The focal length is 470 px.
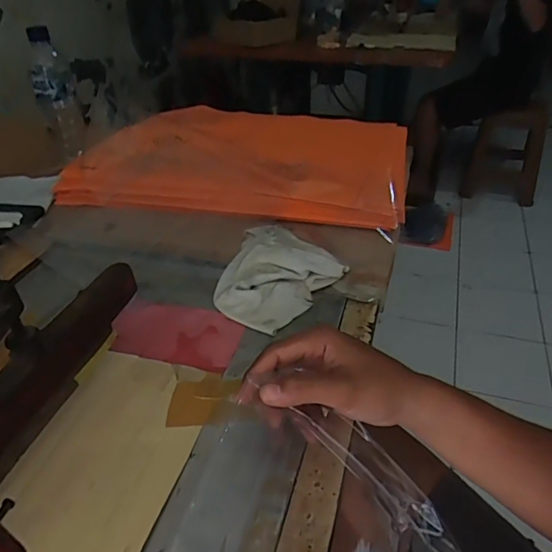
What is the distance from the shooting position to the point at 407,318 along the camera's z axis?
1.887m

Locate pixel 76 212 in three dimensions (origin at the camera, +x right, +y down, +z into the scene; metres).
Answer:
(-0.302, -0.097, 0.707)

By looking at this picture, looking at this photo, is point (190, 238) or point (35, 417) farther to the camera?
point (190, 238)

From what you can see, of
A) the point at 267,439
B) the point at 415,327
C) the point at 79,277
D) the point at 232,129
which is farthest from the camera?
the point at 415,327

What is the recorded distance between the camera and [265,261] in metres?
0.544

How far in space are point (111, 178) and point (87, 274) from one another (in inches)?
8.30

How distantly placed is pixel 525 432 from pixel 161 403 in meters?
0.318

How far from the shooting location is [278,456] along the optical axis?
357 millimetres

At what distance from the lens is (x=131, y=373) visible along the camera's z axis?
445mm

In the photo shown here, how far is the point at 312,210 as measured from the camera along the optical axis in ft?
2.124

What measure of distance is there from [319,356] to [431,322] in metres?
1.639

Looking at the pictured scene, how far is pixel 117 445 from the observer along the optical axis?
0.385m

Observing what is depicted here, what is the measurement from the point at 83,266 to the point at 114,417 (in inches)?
10.39

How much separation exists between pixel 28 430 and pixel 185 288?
0.237m

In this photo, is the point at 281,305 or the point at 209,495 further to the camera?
the point at 281,305

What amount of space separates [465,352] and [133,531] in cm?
192.0

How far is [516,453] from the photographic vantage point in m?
0.384

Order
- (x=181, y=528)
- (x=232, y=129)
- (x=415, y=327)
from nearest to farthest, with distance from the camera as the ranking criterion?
(x=181, y=528), (x=232, y=129), (x=415, y=327)

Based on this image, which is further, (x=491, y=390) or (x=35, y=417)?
(x=491, y=390)

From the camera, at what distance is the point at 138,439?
1.273 ft

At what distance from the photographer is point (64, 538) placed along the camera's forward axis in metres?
0.322

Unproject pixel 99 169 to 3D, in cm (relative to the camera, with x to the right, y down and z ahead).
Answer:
(-28.3, -17.0, 74.7)

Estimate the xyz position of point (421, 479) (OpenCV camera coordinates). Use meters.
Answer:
(0.178, 0.250, 0.574)
